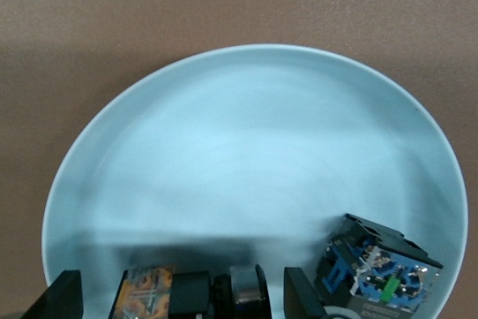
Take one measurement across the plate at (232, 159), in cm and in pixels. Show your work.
Real size ≈ 17.3 cm
Opposite edges: (48, 200), (466, 196)
Size in the image = √((466 - 48)² + (200 - 196)²) = 418 px
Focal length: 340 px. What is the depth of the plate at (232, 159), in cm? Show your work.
Depth = focal length · real size / size in the image = 340 · 17.3 / 418 = 14.1 cm
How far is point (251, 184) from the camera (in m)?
0.158
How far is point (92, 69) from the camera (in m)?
0.142
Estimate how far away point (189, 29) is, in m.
0.139
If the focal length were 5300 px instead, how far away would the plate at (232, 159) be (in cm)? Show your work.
Depth = focal length · real size / size in the image = 5300 · 17.3 / 418 = 219.4 cm
